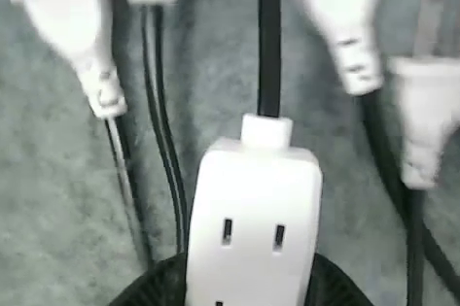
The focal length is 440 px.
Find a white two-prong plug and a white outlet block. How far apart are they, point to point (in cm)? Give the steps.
White two-prong plug: at (432, 90), depth ≈ 13.0 cm
White outlet block: at (251, 256), depth ≈ 11.3 cm
Gap across the image ≈ 7.0 cm
Depth gap = 13.0 − 11.3 = 1.7 cm
Total distance = √(gap across the image² + depth gap²) = √(7.0² + 1.7²) = 7.2 cm
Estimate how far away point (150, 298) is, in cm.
10.7
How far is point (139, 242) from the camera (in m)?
0.161
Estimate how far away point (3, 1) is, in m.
0.149
